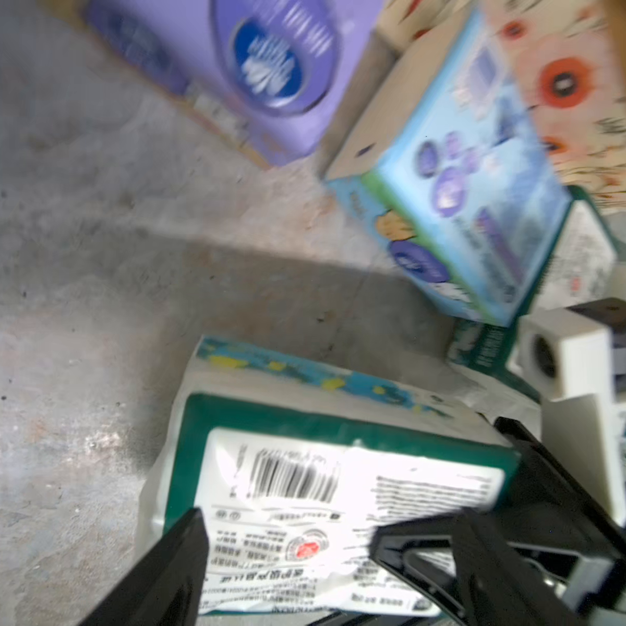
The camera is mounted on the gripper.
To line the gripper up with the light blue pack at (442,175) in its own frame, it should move 5 centimeters to the right and 7 centimeters up.
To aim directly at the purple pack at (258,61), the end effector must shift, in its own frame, up.
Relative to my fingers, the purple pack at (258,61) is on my left.
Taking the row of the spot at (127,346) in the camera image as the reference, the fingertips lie below it.
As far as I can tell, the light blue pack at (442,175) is 17 centimeters from the camera.
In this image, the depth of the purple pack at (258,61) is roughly 12 centimeters.
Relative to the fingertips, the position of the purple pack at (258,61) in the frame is higher.
